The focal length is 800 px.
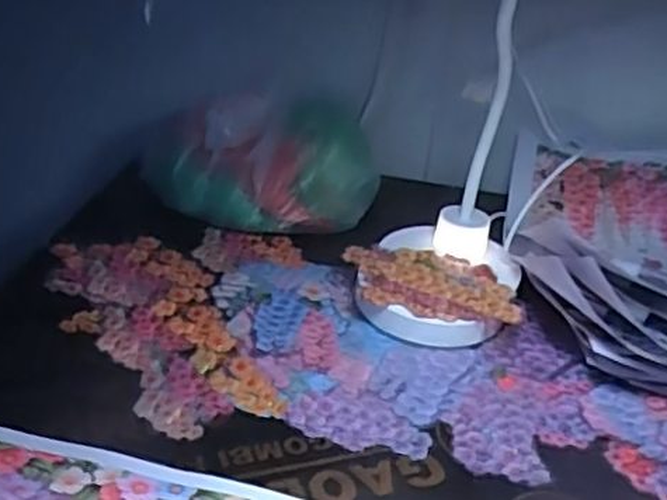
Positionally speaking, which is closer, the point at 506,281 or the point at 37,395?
the point at 37,395

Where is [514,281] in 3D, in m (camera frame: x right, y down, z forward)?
(0.143, 0.025, 0.645)

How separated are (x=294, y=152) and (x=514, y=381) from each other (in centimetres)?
28.5

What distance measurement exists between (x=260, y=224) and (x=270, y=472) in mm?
286

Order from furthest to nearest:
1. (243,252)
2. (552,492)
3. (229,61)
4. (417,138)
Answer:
(229,61) → (417,138) → (243,252) → (552,492)

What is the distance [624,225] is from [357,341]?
0.289 metres

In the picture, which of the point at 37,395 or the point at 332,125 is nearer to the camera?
the point at 37,395

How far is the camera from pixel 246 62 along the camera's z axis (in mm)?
1409

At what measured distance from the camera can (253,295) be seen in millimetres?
630

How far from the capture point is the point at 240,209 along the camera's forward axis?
0.705 m

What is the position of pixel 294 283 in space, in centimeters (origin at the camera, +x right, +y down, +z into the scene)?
(-3.2, 2.7, 64.8)

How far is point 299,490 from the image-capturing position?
1.514ft

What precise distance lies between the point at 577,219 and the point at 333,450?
0.355 metres

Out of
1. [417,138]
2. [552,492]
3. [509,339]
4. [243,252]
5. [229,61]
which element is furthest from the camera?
[229,61]

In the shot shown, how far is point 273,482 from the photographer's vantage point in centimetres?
46.6

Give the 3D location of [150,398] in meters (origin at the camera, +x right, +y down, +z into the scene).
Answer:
(-0.119, 0.096, 0.517)

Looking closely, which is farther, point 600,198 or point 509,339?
point 600,198

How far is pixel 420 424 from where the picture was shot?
521 mm

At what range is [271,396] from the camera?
531mm

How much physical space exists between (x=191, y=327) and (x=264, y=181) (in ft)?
0.577

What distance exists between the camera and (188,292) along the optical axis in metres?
0.632

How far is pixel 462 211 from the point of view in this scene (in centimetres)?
66.6

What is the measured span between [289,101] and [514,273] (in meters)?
0.253
